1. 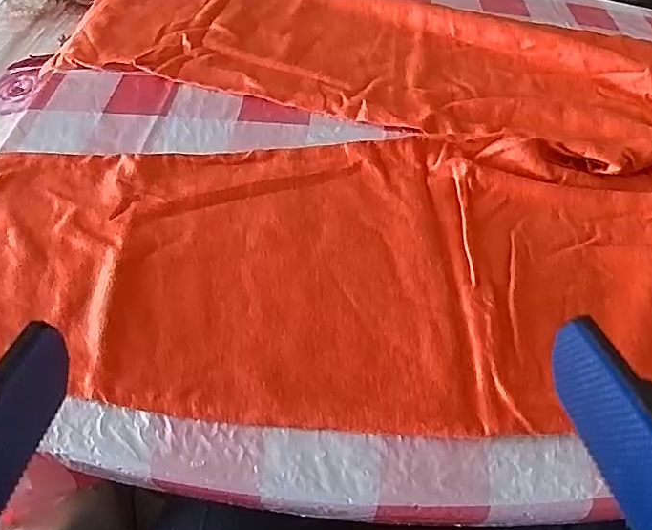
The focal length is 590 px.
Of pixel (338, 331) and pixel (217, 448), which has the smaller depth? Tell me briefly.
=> It's pixel (217, 448).
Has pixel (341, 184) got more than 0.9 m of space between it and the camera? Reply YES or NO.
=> NO.
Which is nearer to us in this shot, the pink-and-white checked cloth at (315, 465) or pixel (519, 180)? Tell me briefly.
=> Pretty sure it's the pink-and-white checked cloth at (315, 465).
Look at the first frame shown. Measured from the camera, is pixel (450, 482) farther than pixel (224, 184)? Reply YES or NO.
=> NO.
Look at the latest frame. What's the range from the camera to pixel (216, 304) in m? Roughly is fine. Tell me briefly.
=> Roughly 0.34 m from the viewpoint.
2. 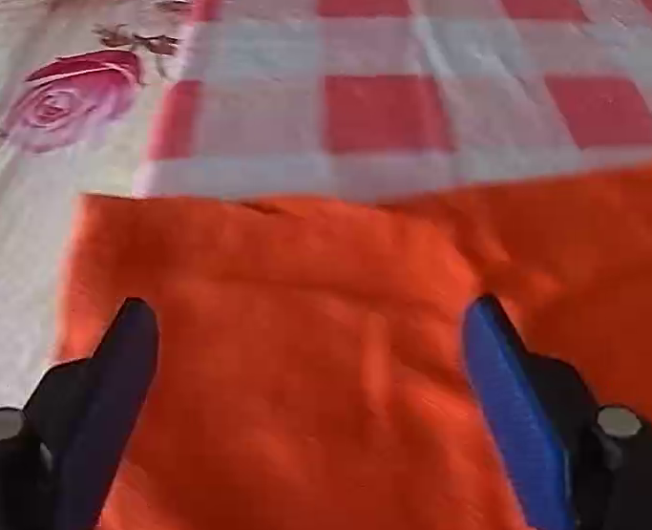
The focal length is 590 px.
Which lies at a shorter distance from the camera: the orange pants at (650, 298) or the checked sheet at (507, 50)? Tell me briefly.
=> The orange pants, it seems.
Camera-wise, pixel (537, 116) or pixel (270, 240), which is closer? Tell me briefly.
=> That would be pixel (270, 240).
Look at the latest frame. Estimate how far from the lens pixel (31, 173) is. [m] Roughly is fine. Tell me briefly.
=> About 0.40 m.
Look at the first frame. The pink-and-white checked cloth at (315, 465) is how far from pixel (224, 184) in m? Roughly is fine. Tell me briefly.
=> I'd say 0.20 m.
